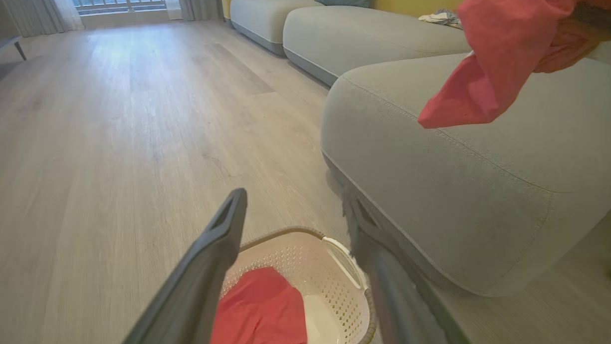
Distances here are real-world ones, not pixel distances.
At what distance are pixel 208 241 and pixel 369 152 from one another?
1.660ft

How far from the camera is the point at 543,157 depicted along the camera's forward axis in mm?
345

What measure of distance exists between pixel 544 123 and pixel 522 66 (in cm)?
30.6

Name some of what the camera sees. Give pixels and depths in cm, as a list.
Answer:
- garment (263,312): 45.0 cm
- basket (307,247): 49.4 cm

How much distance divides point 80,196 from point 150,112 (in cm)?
55.1

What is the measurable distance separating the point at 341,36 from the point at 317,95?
31.2cm

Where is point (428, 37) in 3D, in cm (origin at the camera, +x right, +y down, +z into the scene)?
(48.8, -53.5, 95.3)

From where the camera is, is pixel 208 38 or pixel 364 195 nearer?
pixel 364 195

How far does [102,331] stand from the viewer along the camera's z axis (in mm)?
456

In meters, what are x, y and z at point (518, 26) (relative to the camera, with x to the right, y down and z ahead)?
(0.163, -0.111, 0.177)

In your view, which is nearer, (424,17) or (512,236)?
(512,236)

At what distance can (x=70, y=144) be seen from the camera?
35.59 inches

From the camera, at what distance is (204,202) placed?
28.39 inches

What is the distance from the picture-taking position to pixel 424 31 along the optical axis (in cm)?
104.1

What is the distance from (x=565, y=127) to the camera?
0.39 meters

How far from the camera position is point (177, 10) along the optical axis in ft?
9.69

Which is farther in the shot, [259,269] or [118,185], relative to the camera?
[118,185]

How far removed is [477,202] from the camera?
0.37 m
